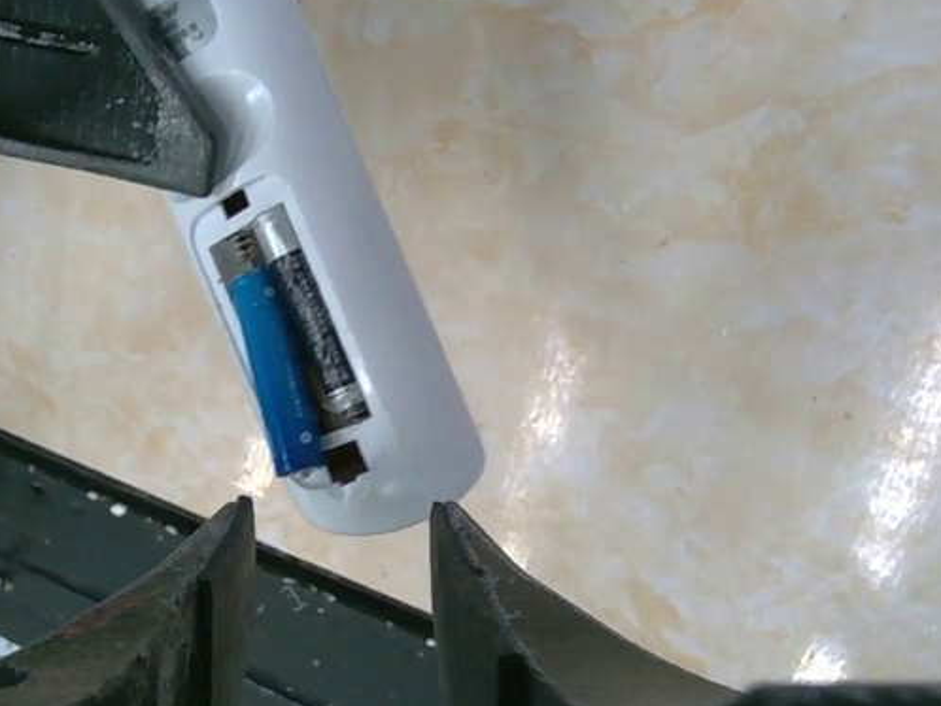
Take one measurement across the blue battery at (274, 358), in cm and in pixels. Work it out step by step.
Actual size ≈ 4.1 cm
Edge pixels: (251, 270), (303, 469)
Size in pixels = sqrt((303 - 251)^2 + (469 - 270)^2) = 206 px
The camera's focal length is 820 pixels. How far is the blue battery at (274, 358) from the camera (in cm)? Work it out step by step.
Depth = focal length * actual size / size in pixels = 820 * 4.1 / 206 = 16.3 cm
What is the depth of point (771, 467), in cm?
31.1
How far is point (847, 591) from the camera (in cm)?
30.8
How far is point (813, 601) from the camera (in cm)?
31.3
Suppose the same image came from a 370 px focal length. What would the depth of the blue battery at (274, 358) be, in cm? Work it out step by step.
Depth = focal length * actual size / size in pixels = 370 * 4.1 / 206 = 7.4 cm
